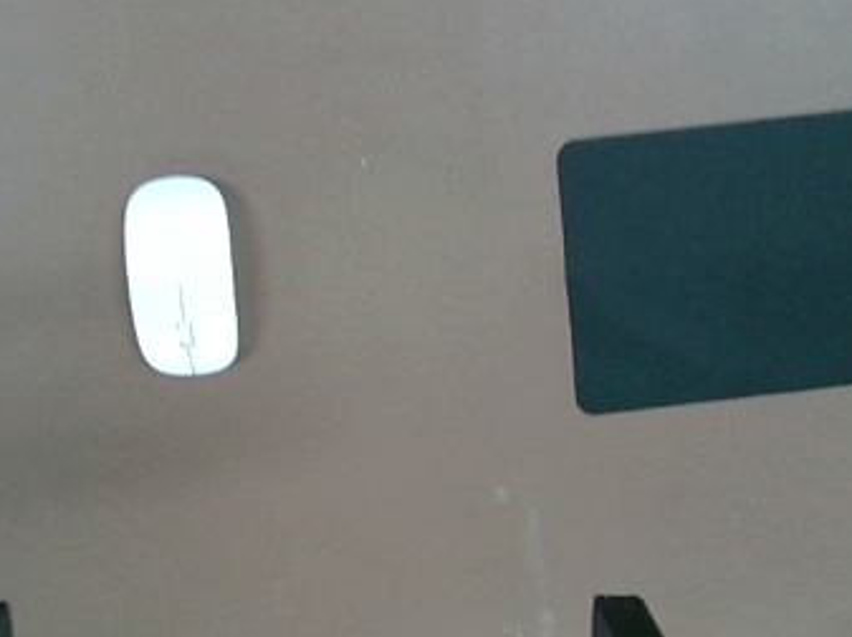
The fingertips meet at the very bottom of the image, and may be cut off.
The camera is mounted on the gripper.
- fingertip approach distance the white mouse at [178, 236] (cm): 38.4
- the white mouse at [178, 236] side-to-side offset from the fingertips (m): left by 0.096
